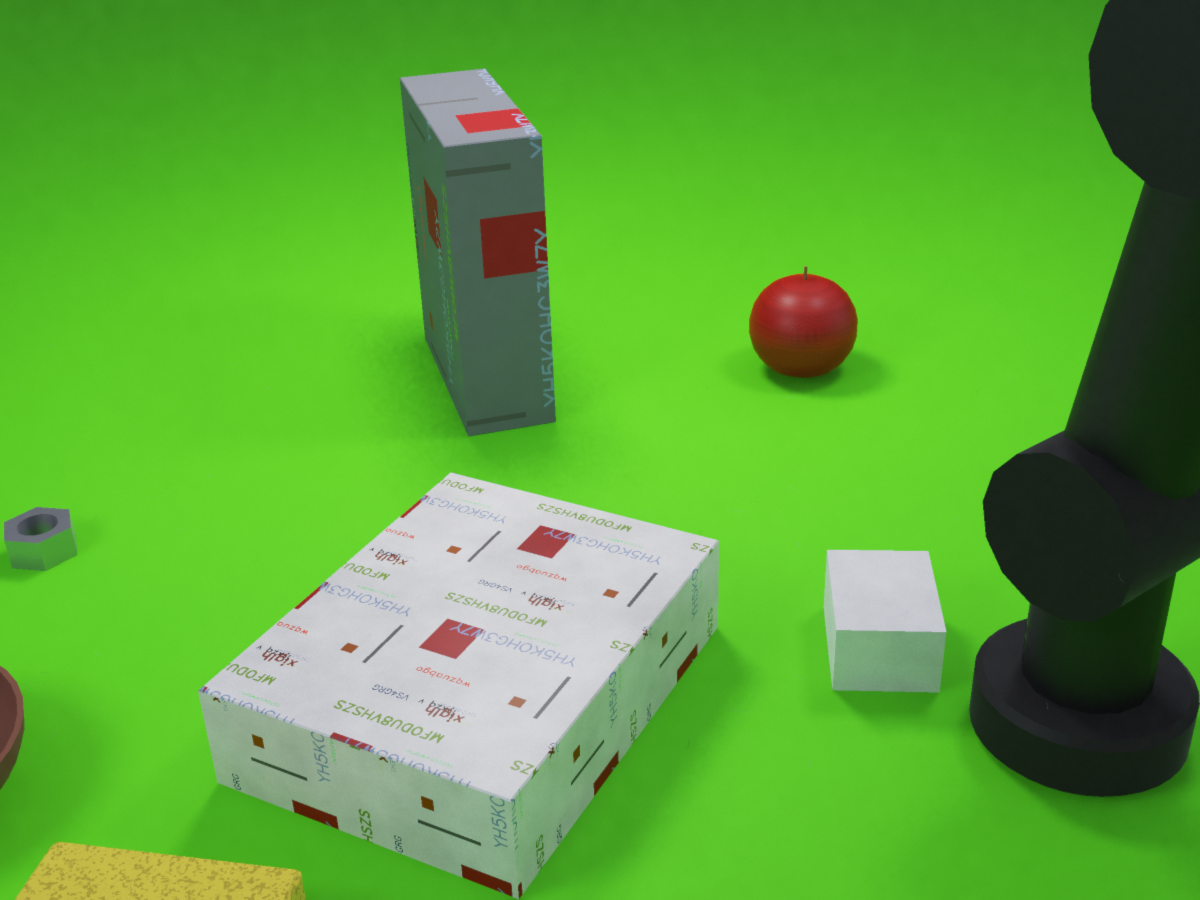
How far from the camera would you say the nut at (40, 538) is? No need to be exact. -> I'd say 88 cm.
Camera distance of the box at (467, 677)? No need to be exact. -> Looks like 69 cm.
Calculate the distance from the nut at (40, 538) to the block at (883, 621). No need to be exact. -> Looks like 50 cm.
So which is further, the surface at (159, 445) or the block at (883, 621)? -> I'd go with the surface at (159, 445).
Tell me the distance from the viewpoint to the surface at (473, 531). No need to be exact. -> Estimated at 80 cm.
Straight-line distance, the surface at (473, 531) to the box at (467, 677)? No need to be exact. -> About 13 cm, straight-line.
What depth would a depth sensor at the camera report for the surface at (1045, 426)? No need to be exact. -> 100 cm, roughly.
